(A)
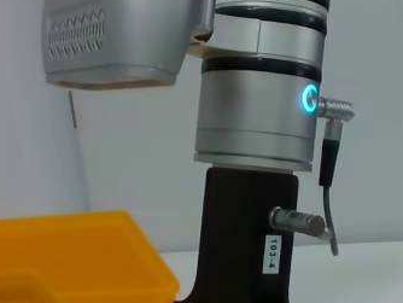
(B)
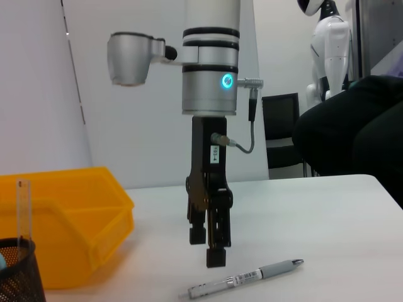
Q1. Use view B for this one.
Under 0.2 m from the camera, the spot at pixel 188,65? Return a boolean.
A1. False

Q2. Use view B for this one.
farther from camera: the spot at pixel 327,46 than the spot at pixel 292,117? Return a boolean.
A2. False

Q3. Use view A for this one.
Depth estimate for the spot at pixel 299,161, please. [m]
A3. 0.318 m or so.

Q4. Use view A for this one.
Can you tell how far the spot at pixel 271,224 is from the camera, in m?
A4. Somewhere near 0.316 m.

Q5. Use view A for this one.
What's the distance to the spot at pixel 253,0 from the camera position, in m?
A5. Close to 0.310 m.

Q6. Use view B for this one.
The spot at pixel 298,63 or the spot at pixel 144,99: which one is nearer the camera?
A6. The spot at pixel 144,99, it seems.

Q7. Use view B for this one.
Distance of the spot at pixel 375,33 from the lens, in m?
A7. Somewhere near 1.806 m.

